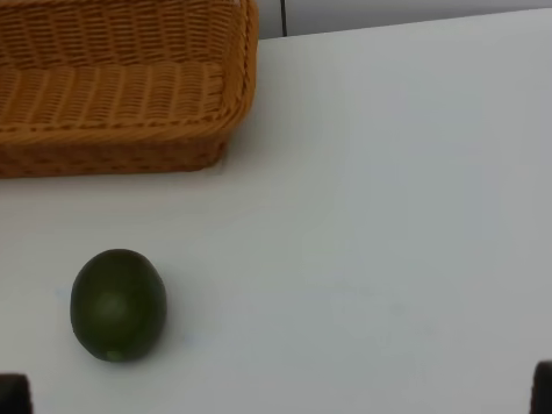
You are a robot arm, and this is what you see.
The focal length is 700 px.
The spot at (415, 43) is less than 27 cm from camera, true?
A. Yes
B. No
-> B
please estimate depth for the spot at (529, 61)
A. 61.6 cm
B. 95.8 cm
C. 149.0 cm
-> A
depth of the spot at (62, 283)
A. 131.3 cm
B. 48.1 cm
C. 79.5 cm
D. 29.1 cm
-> B
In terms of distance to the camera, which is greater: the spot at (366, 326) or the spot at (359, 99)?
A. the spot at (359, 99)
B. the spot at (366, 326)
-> A
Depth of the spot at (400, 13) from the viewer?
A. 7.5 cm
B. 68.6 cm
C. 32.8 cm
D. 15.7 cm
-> B
